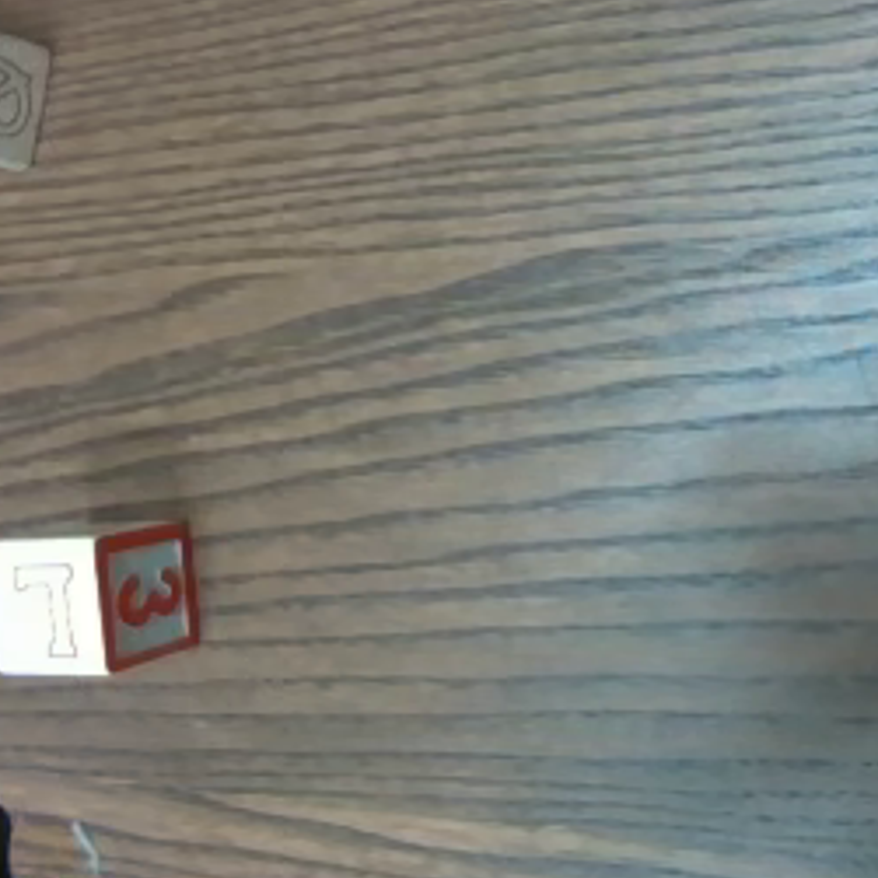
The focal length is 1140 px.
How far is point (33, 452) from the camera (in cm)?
27.7
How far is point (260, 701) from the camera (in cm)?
25.9
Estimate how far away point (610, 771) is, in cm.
23.3
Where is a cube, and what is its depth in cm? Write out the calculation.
Pixel: (96, 596)
Edges: (86, 536), (99, 671)
Span in the image = √((99 − 86)² + (671 − 536)²) = 136 px
True span ≈ 2.9 cm
Depth = focal length × true span / span in the image = 1140 × 2.9 / 136 = 24.3 cm
